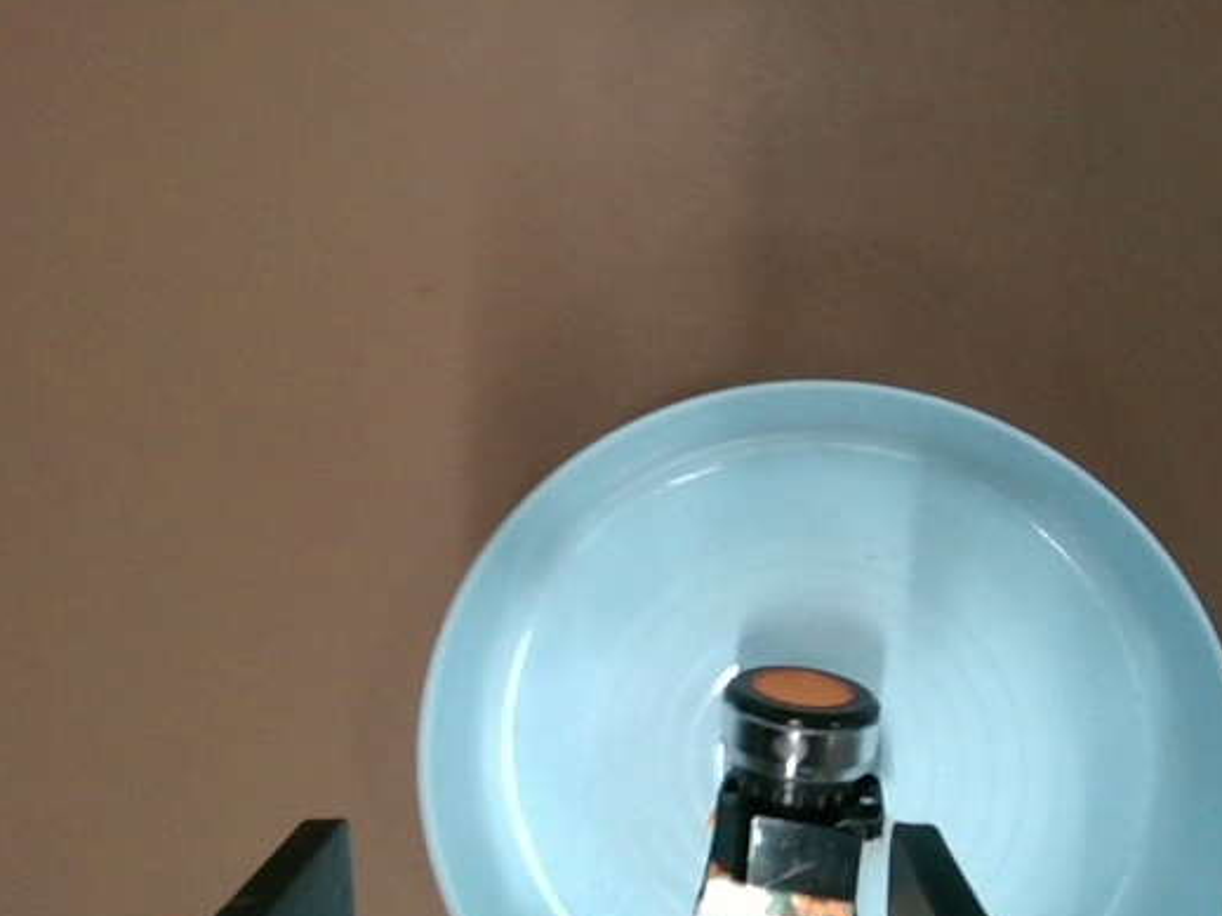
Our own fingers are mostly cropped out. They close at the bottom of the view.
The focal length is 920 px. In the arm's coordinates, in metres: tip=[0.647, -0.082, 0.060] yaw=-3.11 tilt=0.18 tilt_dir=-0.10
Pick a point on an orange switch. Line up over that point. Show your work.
Orange switch: pixel (794, 827)
Where the gripper would land: (679, 767)
Gap right in the picture ≈ 0.029 m
Gap up in the picture ≈ -0.003 m
Picture right, in the arm's axes = (cos(yaw), sin(yaw)) = (cos(-3.11), sin(-3.11)) = (-1.000, -0.032)
Picture up, in the arm's axes = (-sin(yaw), cos(yaw)) = (0.032, -1.000)
Move = gap right × picture right + gap up × picture up = 0.029 × (-1.000, -0.032) + (-0.003) × (0.032, -1.000) = (-0.029, 0.002) m
Goal = tip + move = (0.647, -0.082) + (-0.029, 0.002) = (0.618, -0.080) m
Length of the move = √((-0.029)² + 0.002²) = 0.029 m
Lined up before moving (within 0.02 m)? 0.029 ≥ 0.02, so no
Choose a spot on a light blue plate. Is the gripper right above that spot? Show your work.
Light blue plate: pixel (1048, 636)
Where the gripper would land: (679, 767)
Gap right in the picture ≈ 0.085 m
Gap up in the picture ≈ 0.033 m
Picture right, in the arm's axes = (cos(yaw), sin(yaw)) = (cos(-3.11), sin(-3.11)) = (-1.000, -0.032)
Picture up, in the arm's axes = (-sin(yaw), cos(yaw)) = (0.032, -1.000)
Move = gap right × picture right + gap up × picture up = 0.085 × (-1.000, -0.032) + 0.033 × (0.032, -1.000) = (-0.084, -0.036) m
Goal = tip + move = (0.647, -0.082) + (-0.084, -0.036) = (0.563, -0.118) m
Length of the move = √((-0.084)² + (-0.036)²) = 0.091 m
Lined up (within 0.02 m)? 0.091 ≥ 0.02, so no
